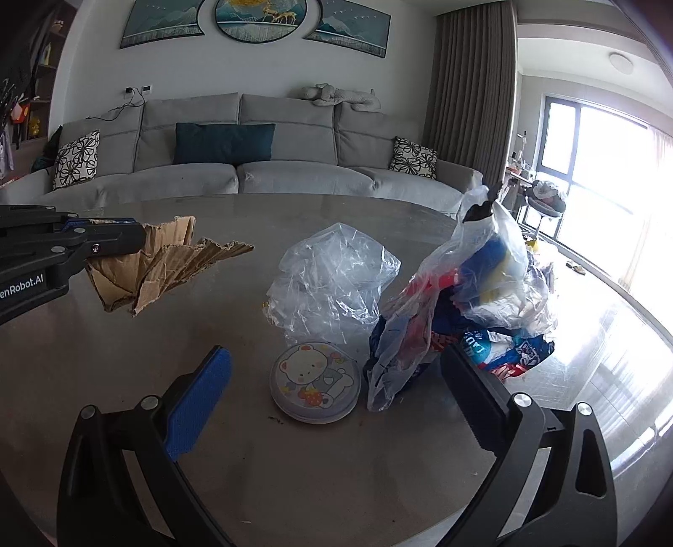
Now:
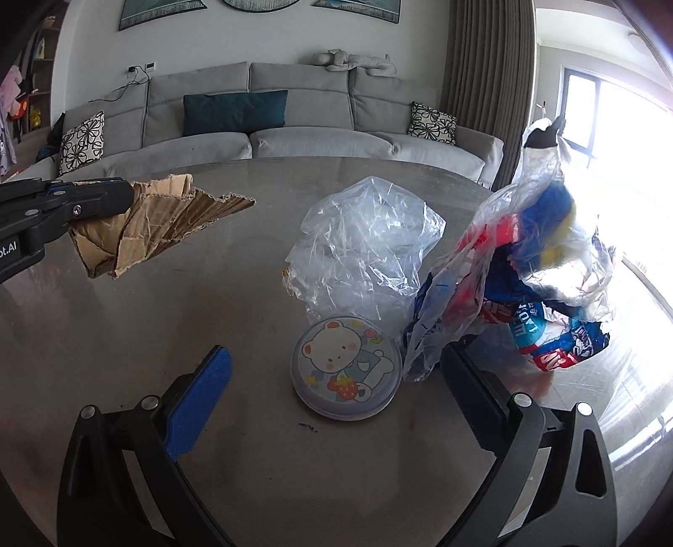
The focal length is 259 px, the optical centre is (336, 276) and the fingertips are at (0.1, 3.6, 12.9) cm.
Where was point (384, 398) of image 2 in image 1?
[344, 407]
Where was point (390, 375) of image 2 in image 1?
[349, 388]
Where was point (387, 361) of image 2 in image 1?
[348, 377]
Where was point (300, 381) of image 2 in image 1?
[277, 390]
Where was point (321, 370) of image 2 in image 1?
[293, 382]
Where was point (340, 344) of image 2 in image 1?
[310, 363]
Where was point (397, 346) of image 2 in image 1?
[358, 368]
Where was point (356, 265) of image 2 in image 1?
[326, 299]
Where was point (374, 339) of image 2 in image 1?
[339, 360]
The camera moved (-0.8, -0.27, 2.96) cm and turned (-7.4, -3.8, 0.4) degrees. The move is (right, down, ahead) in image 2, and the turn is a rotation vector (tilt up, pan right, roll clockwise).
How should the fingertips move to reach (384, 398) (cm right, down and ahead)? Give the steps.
Match in image 1: (344, 407)
Lens distortion: small
With the camera's turn undone = (344, 407) rotated by (7.4, 3.8, -0.4) degrees = (361, 368)
Parallax in y = 368 - 398 = -30 px
Pixels from centre = 368 - 276 = 92 px
Depth = (focal length × move down - pixels from centre × move ahead) / parallax = (259 × (-0.27) - 92 × 2.96) / (-30) = (-69.93 - 272.32) / (-30) = -342.25 / (-30) = 11.4 cm
Right of the camera ≈ 2.3 cm
Down from the camera ≈ 5.9 cm
Offset = (right, down, depth) - fingertips = (2.3, 5.9, 11.4) - (0.1, 3.6, 12.9) = (2.2, 2.3, -1.5) cm
If I closed now, would that point be between the fingertips? maybe
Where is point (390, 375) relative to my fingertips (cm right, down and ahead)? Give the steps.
Match in image 1: (349, 388)
Lens distortion: small
With the camera's turn undone = (349, 388) rotated by (7.4, 3.8, -0.4) degrees = (366, 351)
Parallax in x = 366 - 390 = -24 px
Pixels from centre = 366 - 336 = 30 px
Depth = (focal length × move right - pixels from centre × move ahead) / parallax = (259 × (-0.8) - 30 × 2.96) / (-24) = (-207.2 - 88.8) / (-24) = -296 / (-24) = 12.3 cm
Right of the camera ≈ 2.7 cm
Down from the camera ≈ 5.0 cm
Offset = (right, down, depth) - fingertips = (2.7, 5.0, 12.3) - (0.1, 3.6, 12.9) = (2.6, 1.4, -0.6) cm
If I closed now, would that point be between the fingertips? maybe
